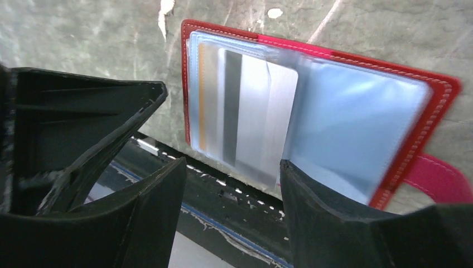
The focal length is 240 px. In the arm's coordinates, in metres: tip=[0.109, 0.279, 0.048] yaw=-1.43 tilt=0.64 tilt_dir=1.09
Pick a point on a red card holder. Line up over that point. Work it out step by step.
Red card holder: pixel (413, 166)
Going straight down, the gripper lands at: (258, 138)
Offset right in the picture ≈ 0.094 m
Offset up in the picture ≈ 0.007 m (as if seen from straight overhead; perspective puts the point's pixel below the landing spot)
Picture right, in the arm's axes = (cos(yaw), sin(yaw)) = (cos(-1.43), sin(-1.43)) = (0.140, -0.990)
Picture up, in the arm's axes = (-sin(yaw), cos(yaw)) = (0.990, 0.140)
Move = offset right * picture right + offset up * picture up = 0.094 * (0.140, -0.990) + 0.007 * (0.990, 0.140) = (0.020, -0.092) m
New position = tip + move = (0.109, 0.279) + (0.020, -0.092) = (0.129, 0.187) m
Distance to move = sqrt(0.020^2 + (-0.092)^2) = 0.094 m
Already lined up (within 0.02 m)? 0.094 >= 0.02, so no
